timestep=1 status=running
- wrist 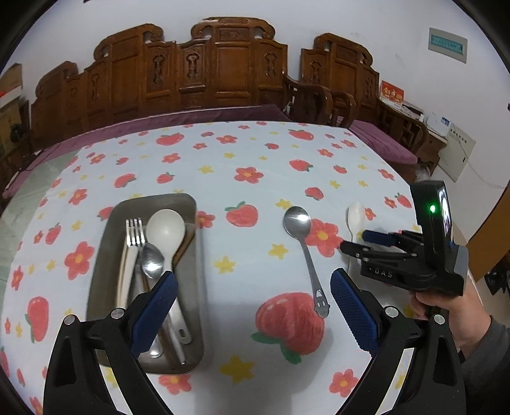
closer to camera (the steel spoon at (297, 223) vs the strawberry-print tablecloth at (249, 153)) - The steel spoon
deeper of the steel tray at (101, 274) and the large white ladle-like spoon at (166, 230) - The large white ladle-like spoon
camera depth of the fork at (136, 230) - 228mm
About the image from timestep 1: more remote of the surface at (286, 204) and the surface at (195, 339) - The surface at (286, 204)
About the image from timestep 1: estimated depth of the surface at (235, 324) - 188mm
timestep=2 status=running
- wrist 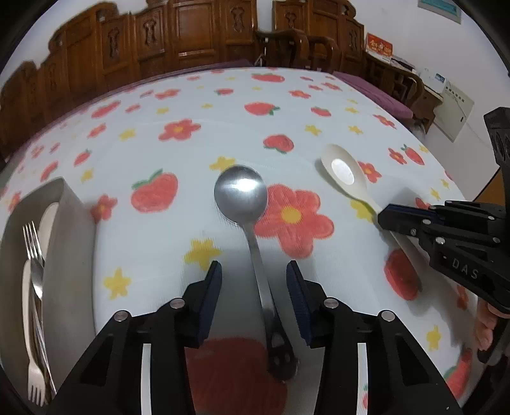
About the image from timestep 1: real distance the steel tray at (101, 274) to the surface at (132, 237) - 70mm
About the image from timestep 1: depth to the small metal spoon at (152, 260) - 207mm
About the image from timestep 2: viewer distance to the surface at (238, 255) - 138mm
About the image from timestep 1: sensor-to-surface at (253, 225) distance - 287mm
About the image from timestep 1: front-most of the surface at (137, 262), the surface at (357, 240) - The surface at (137, 262)
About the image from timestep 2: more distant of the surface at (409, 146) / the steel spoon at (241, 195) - The surface at (409, 146)
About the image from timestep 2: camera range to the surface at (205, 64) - 805mm
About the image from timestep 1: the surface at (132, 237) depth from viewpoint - 223mm
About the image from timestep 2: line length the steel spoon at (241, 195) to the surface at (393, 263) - 142mm
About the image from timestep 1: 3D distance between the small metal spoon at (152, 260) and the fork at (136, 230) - 54mm
